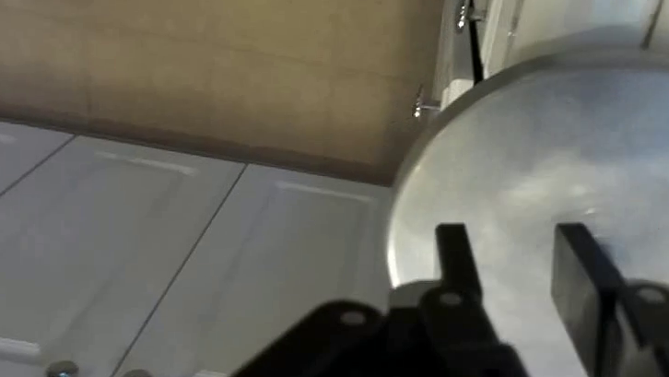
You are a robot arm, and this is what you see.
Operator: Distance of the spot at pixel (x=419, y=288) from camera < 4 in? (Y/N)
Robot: N
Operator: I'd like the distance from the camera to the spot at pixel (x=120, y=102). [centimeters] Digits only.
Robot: 135.6
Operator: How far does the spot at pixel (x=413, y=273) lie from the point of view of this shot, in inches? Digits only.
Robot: 10.0
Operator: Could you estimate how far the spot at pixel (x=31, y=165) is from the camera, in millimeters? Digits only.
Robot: 1128
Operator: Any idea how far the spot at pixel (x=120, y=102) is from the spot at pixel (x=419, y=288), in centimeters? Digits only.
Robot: 130.1
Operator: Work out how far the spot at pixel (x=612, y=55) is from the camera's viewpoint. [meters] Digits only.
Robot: 0.208
